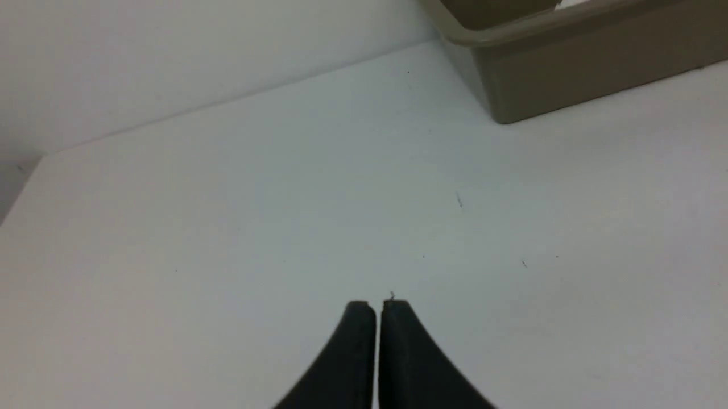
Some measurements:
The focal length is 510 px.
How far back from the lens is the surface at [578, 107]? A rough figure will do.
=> 16 inches
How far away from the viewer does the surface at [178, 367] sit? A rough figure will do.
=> 12 inches
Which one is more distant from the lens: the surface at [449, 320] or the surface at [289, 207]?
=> The surface at [289, 207]
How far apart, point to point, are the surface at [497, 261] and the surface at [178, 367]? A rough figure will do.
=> 8 inches
